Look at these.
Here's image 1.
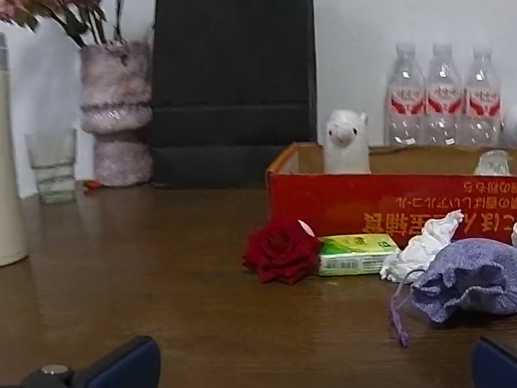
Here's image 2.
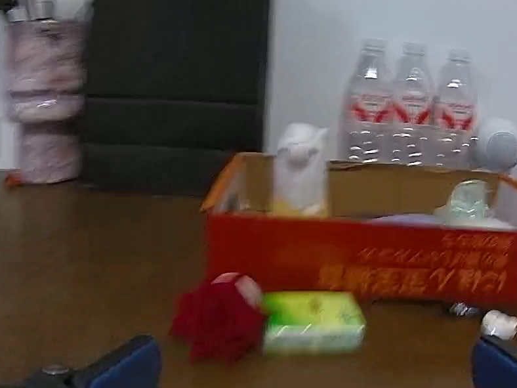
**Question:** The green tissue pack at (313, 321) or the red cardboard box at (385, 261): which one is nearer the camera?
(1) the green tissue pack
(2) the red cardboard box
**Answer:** 1

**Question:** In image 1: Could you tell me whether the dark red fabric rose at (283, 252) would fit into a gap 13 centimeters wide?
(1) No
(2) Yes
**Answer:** 2

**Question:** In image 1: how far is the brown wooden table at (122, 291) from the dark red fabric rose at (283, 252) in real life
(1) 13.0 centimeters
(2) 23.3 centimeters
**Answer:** 1

